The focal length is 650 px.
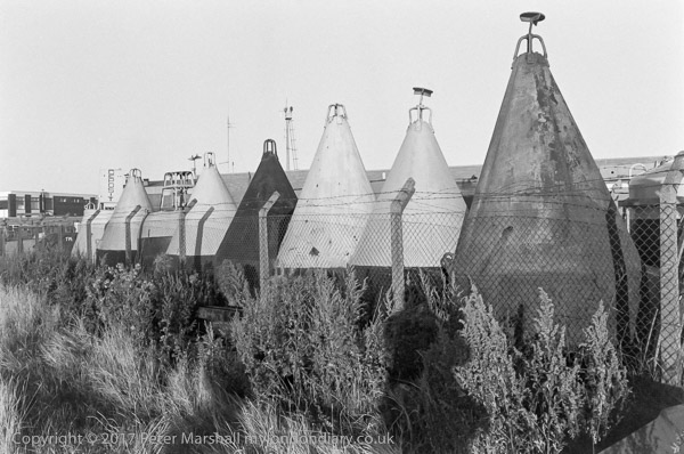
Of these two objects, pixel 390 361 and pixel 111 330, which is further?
pixel 111 330

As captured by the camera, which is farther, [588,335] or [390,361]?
[390,361]

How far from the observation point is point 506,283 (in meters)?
4.71

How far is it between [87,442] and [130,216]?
7336mm

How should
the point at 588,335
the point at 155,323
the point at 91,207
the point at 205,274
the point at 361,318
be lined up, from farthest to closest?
1. the point at 91,207
2. the point at 205,274
3. the point at 155,323
4. the point at 361,318
5. the point at 588,335

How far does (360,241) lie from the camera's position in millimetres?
7129

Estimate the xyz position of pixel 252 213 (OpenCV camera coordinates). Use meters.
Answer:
(-1.25, -0.18, 9.07)

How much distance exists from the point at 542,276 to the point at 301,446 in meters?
2.15

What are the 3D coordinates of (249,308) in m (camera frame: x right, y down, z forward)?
(-0.70, 0.61, 4.87)

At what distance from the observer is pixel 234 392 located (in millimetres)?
4781

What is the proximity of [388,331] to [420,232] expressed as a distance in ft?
7.82

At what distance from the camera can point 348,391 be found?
4246 mm

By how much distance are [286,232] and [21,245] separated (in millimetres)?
8319

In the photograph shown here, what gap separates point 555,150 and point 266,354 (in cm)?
269

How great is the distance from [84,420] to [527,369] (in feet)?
10.0

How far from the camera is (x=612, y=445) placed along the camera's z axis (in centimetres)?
317

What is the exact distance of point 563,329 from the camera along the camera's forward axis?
135 inches

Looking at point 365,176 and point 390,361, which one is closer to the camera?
point 390,361

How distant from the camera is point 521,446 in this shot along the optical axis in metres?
3.39

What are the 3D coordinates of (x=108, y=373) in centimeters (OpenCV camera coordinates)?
(-187, 118, 521)

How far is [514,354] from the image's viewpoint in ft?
12.0

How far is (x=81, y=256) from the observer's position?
1023 cm

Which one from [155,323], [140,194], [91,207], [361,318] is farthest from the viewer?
[91,207]
